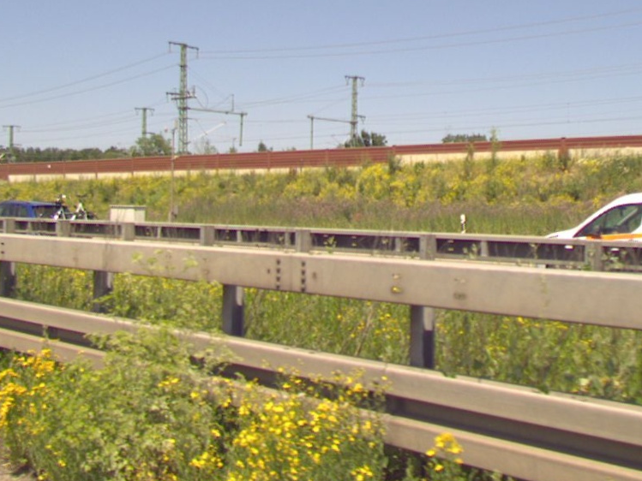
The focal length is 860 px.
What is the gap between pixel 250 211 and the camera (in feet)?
139

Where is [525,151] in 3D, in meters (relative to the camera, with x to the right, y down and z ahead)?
(9.49, -4.01, 38.97)

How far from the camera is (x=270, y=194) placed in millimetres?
46239

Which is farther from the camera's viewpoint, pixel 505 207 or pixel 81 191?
pixel 81 191

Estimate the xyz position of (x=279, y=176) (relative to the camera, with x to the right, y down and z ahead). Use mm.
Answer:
(-2455, -3728, 50963)

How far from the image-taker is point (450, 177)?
3876 cm

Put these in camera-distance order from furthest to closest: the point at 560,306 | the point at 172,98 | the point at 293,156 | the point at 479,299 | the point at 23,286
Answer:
the point at 172,98, the point at 293,156, the point at 479,299, the point at 560,306, the point at 23,286

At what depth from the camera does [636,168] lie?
1278 inches

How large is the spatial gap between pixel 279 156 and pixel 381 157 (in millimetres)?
8178

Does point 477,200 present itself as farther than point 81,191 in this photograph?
No

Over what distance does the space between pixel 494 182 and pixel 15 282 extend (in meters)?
29.8

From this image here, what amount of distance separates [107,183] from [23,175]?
17.4m

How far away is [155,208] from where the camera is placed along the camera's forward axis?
52365 mm

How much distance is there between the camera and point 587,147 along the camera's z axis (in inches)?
1441

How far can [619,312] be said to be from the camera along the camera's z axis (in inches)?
471

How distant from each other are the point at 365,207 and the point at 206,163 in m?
21.3

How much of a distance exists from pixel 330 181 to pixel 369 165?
2482mm

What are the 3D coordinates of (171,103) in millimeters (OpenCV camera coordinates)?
(-13274, -11935, 76657)

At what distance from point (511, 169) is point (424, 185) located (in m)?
4.39

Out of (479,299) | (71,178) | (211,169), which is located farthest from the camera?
(71,178)

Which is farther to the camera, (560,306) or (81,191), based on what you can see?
(81,191)

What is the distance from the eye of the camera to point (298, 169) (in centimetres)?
4971

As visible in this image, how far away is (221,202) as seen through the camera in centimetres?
4850
